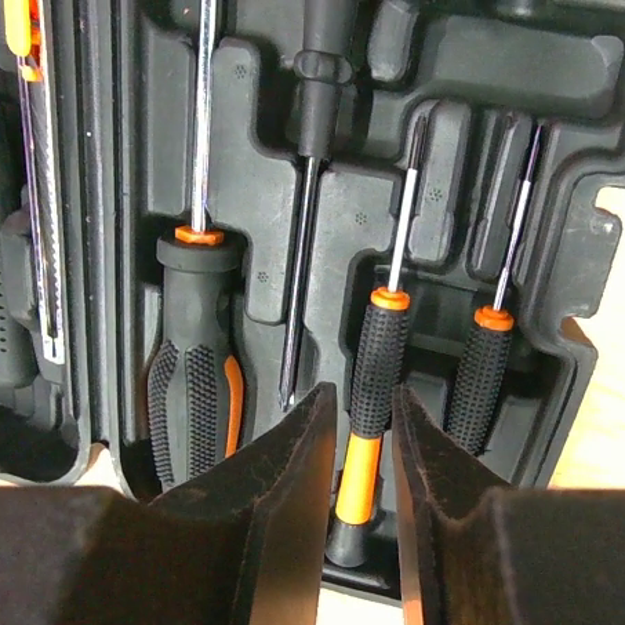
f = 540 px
<question>If the picture were gradually cropped from its left side, which of the outer slim screwdriver at (x=482, y=364) or the thick black-and-orange screwdriver at (x=196, y=388) would survive longer?</question>
<answer>The outer slim screwdriver.</answer>
<question>If the inner slim screwdriver at (x=378, y=345) shifted slightly left in the frame, would the horizontal distance between the inner slim screwdriver at (x=378, y=345) and the thick black-and-orange screwdriver at (x=196, y=388) shrink?</question>
<answer>Yes.</answer>
<question>If the image were spun half a turn in its own plane, would the outer slim screwdriver at (x=482, y=364) lie to the left or right of the inner slim screwdriver at (x=378, y=345)?</question>
<answer>Left.</answer>
